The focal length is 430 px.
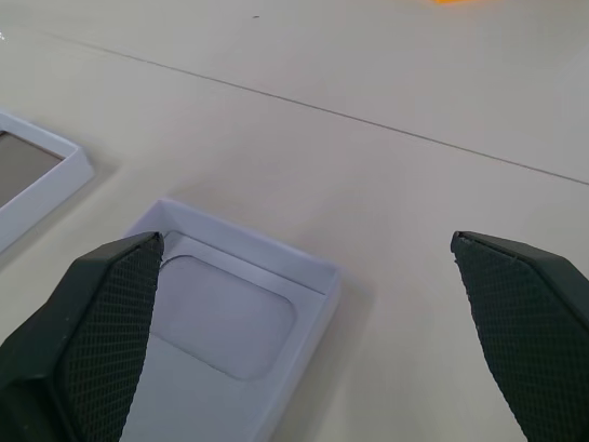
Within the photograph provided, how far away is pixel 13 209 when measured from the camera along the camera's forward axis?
0.196m

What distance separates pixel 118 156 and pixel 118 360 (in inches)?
7.67

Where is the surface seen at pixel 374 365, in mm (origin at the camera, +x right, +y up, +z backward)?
(29, -53, -158)

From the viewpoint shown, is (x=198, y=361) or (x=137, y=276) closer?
(x=137, y=276)

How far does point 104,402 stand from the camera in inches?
2.59

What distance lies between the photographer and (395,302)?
6.87 inches

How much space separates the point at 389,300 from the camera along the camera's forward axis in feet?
0.574

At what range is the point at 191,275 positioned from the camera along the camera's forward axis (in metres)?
0.189

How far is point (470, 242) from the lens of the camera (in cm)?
9.7

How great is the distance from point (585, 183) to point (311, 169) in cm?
13.6

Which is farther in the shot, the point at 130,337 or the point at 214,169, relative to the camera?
the point at 214,169

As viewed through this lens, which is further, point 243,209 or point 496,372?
point 243,209

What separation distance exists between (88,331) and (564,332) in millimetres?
72

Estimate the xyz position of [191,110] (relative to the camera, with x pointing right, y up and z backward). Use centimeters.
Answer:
(-6.5, 6.9, -26.4)

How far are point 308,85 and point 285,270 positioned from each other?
0.145 metres

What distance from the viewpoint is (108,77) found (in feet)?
0.965

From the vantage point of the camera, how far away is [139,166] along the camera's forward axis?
235mm

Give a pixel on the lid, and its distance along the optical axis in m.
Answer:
(224, 326), 0.173 m
